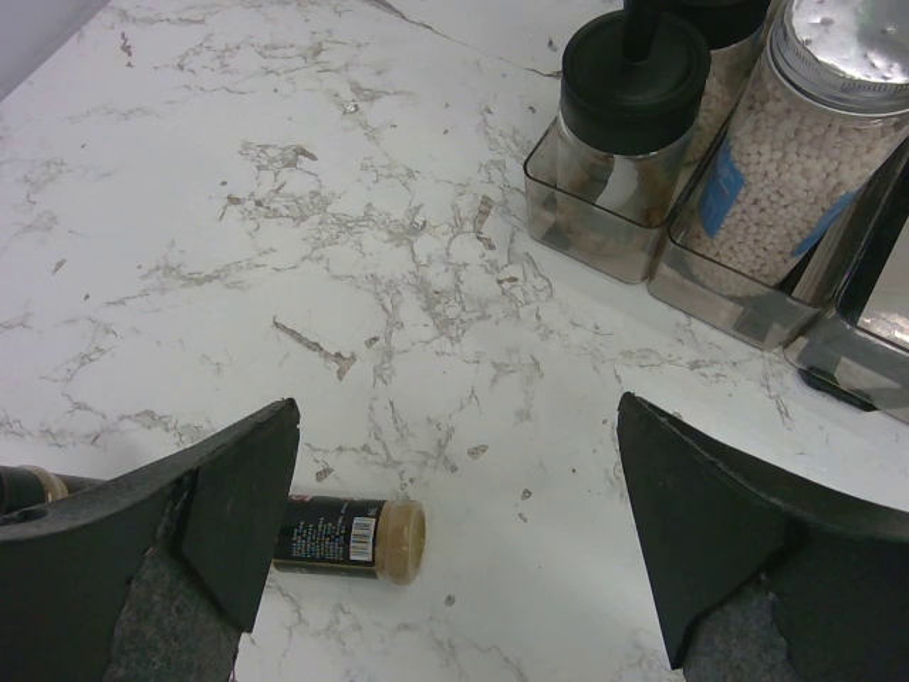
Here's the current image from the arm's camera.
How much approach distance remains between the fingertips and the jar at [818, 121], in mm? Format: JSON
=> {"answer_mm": 97}
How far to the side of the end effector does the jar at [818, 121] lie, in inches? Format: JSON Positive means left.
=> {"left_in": -4.9}
